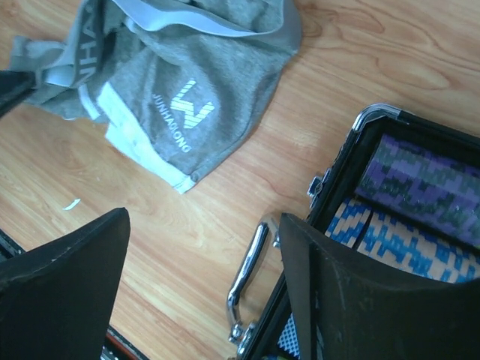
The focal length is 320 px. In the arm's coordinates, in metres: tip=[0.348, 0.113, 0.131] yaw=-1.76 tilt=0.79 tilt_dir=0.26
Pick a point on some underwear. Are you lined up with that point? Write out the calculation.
Underwear: pixel (201, 97)
Going straight down, the gripper lands at: (268, 175)
Error right in the image ≈ -0.047 m
Error up in the image ≈ 0.060 m
Image right, in the arm's axes = (cos(yaw), sin(yaw)) = (cos(-1.76), sin(-1.76)) = (-0.188, -0.982)
Image up, in the arm's axes = (-sin(yaw), cos(yaw)) = (0.982, -0.188)
Move = error right · image right + error up · image up = -0.047 · (-0.188, -0.982) + 0.060 · (0.982, -0.188) = (0.068, 0.035) m
New position = tip + move = (0.348, 0.113) + (0.068, 0.035) = (0.416, 0.148) m
Length of the move = √(0.068² + 0.035²) = 0.076 m
Lined up (within 0.02 m)? 0.076 ≥ 0.02, so no
